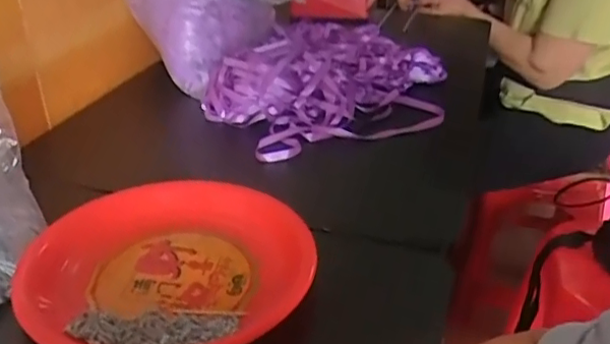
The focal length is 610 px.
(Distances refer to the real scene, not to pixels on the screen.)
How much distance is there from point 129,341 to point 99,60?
20.53 inches

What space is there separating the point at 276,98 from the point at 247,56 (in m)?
0.079

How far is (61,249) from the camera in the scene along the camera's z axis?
46.4 cm

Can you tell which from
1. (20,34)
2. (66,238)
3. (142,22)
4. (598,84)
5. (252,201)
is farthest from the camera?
(598,84)

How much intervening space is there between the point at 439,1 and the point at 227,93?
541mm

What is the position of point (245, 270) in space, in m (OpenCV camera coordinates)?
(-0.050, 0.083, 0.511)

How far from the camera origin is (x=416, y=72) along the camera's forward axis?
858mm

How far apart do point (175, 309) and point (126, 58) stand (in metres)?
0.493

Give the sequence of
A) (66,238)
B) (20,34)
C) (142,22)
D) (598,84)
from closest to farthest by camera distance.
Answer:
(66,238)
(20,34)
(142,22)
(598,84)

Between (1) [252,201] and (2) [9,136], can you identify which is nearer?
(2) [9,136]

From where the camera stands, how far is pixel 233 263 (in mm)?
522

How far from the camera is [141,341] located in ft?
1.416

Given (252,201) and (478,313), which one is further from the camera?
(478,313)

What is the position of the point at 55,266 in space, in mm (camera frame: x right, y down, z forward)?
(-185, 70, 454)

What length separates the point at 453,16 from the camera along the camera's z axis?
3.721 ft

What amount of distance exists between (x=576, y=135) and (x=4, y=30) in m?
1.019

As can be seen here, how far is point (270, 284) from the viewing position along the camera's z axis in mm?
487

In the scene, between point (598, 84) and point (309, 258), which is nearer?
point (309, 258)

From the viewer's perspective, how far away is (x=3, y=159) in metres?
0.475

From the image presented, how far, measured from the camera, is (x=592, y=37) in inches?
41.31

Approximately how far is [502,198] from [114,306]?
962mm

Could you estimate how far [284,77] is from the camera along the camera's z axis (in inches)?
29.05

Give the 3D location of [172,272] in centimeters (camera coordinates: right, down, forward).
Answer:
(-11.0, 8.3, 50.3)
